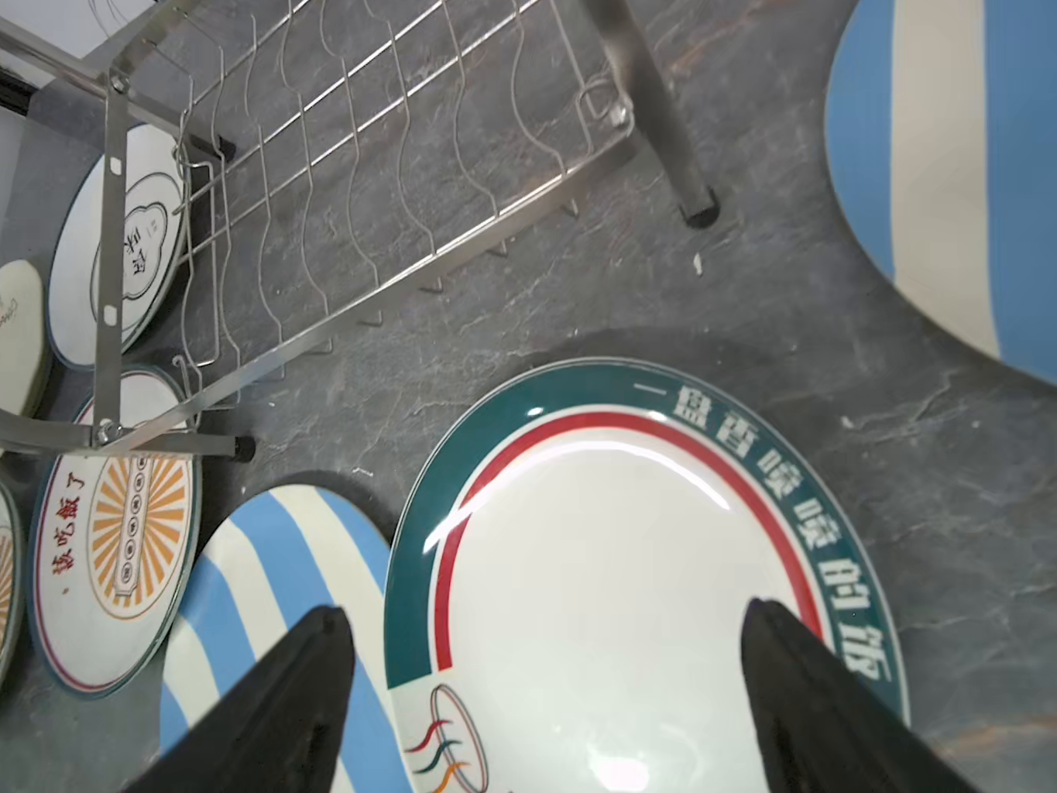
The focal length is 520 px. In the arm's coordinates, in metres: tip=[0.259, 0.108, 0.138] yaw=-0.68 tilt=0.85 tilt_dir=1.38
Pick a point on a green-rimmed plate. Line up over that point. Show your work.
Green-rimmed plate: at (606, 595)
Where the gripper would land: (691, 547)
Error right in the picture ≈ -0.038 m
Error up in the picture ≈ -0.020 m
Picture right, in the arm's axes = (cos(yaw), sin(yaw)) = (cos(-0.68), sin(-0.68)) = (0.778, -0.629)
Picture up, in the arm's axes = (-sin(yaw), cos(yaw)) = (0.629, 0.778)
Move = error right × picture right + error up × picture up = -0.038 × (0.778, -0.629) + (-0.020) × (0.629, 0.778) = (-0.042, 0.008) m
Goal = tip + move = (0.259, 0.108) + (-0.042, 0.008) = (0.217, 0.116) m
Distance to move = √((-0.042)² + 0.008²) = 0.043 m
Lined up before the move (within 0.02 m)? 0.043 ≥ 0.02, so no
